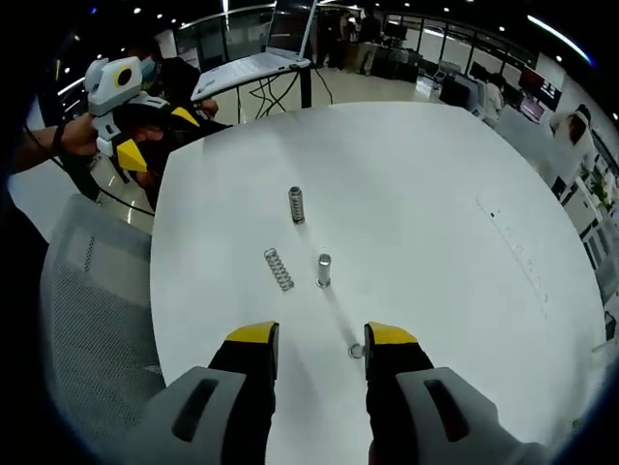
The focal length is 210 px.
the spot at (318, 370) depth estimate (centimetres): 17
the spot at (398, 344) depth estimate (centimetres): 8
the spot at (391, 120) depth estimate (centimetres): 45
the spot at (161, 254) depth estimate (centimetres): 24
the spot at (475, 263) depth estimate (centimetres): 23
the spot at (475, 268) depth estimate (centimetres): 23
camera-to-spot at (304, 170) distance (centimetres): 33
